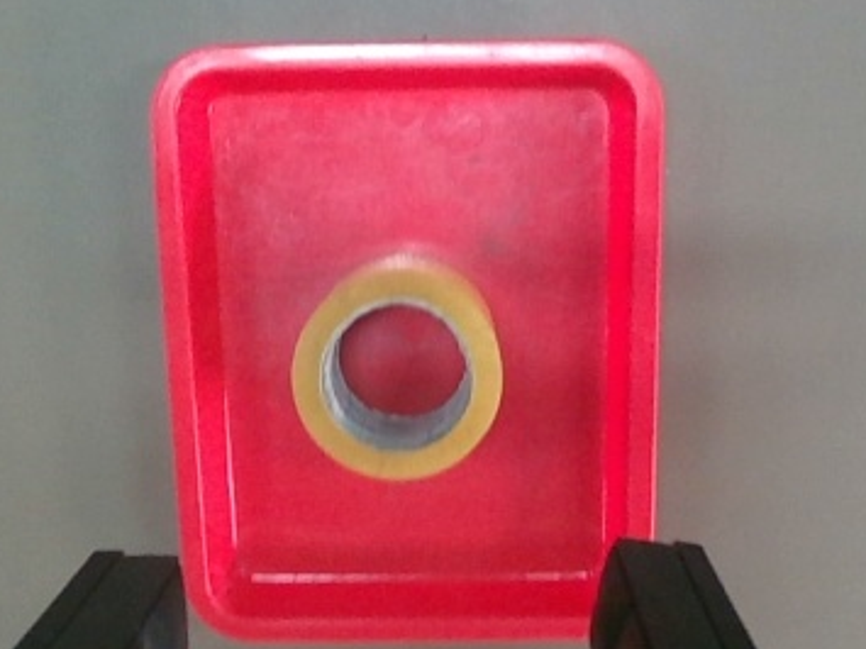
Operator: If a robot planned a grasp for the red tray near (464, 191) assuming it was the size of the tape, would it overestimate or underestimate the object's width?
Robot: underestimate
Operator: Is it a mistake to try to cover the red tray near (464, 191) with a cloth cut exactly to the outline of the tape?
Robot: yes
